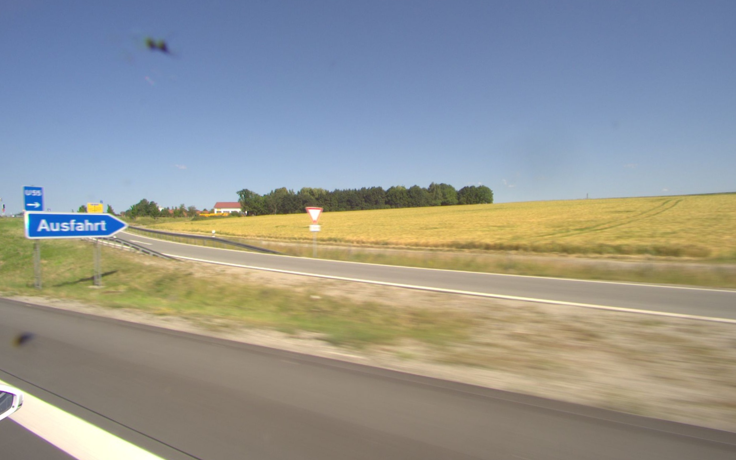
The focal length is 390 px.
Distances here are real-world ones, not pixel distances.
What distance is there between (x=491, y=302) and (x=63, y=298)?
11405mm

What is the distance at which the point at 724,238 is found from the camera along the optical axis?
29338mm

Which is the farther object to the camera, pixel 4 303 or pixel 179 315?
pixel 4 303

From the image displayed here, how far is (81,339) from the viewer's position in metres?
6.05

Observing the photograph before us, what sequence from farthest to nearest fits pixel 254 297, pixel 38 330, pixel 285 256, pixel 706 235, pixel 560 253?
pixel 706 235
pixel 560 253
pixel 285 256
pixel 254 297
pixel 38 330

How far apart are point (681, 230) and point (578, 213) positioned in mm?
37565

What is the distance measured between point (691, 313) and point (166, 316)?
10.3 m

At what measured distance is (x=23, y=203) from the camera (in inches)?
553

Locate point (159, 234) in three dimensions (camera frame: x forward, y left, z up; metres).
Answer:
(46.47, 24.97, -0.56)

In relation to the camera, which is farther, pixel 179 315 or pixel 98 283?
pixel 98 283

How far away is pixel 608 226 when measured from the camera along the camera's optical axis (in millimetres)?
44665

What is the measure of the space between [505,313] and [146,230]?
183 ft

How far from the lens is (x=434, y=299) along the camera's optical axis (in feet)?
28.6

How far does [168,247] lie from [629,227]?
144 feet

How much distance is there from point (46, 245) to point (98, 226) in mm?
22203

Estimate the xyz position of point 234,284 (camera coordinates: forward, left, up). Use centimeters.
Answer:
(1253, 431, -171)

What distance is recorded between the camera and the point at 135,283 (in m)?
15.0

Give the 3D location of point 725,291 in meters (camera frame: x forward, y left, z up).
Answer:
(10.44, -9.61, -1.58)

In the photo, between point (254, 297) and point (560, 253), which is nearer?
point (254, 297)

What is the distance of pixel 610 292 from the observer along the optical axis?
31.9 ft

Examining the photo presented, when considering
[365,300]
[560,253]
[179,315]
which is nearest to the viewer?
[179,315]

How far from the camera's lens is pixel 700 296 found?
30.8 ft

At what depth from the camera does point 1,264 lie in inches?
1057
